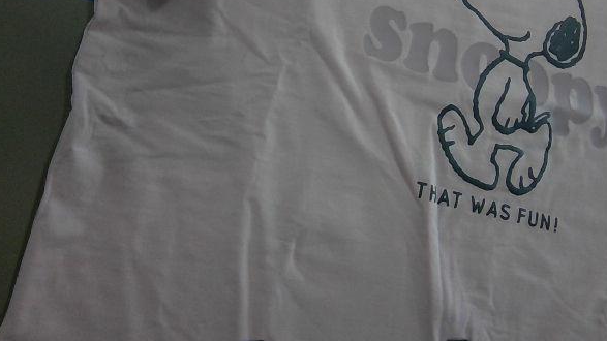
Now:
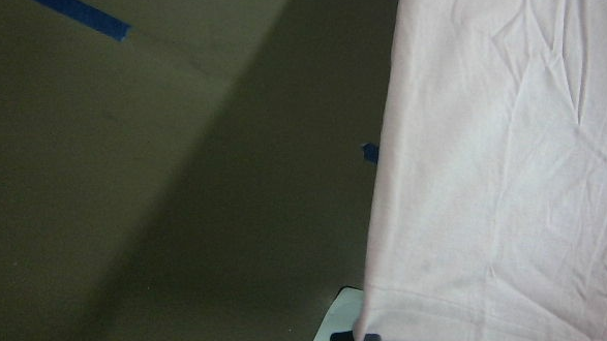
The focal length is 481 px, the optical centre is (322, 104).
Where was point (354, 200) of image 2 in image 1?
out of view
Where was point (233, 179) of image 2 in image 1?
out of view
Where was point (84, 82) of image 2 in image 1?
out of view
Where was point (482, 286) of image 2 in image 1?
out of view
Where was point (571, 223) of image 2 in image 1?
out of view
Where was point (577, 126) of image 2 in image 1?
out of view
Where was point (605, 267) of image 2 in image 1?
out of view
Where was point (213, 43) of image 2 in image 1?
out of view
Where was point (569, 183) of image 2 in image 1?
out of view
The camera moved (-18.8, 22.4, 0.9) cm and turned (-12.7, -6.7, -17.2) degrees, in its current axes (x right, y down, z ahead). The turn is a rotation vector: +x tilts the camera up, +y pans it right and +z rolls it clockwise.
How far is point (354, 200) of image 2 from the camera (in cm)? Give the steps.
Same point in image 1: out of view, so can't triangulate
Estimated depth ~ 29.5 cm
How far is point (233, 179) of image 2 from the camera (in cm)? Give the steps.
Same point in image 1: out of view, so can't triangulate
Estimated depth ~ 28.0 cm
